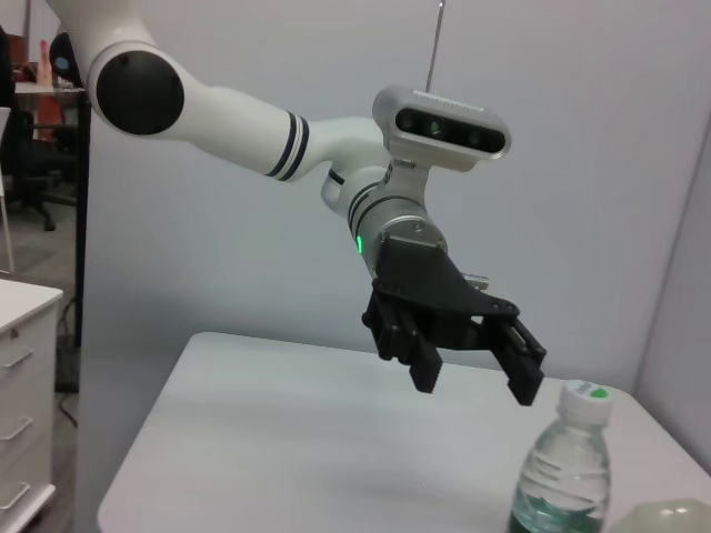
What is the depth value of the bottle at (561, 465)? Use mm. 433
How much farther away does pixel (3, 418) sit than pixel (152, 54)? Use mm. 816
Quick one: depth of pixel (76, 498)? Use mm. 975
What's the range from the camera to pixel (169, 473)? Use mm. 569
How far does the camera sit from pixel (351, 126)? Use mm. 567
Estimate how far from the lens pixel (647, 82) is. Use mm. 843
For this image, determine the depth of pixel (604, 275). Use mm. 912
